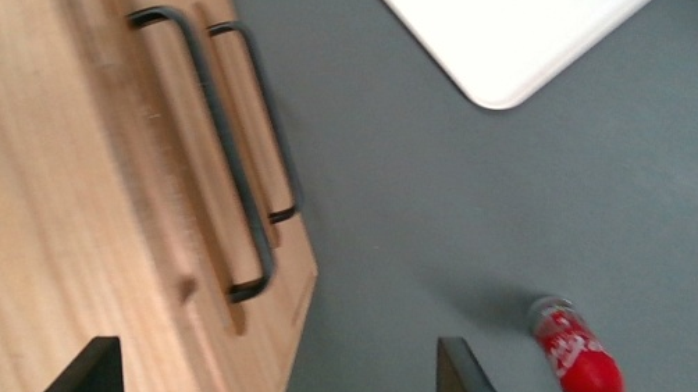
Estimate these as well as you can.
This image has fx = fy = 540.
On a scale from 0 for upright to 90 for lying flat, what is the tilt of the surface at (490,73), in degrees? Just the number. 89
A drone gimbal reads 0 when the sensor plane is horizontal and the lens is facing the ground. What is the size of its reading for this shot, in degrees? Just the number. 16
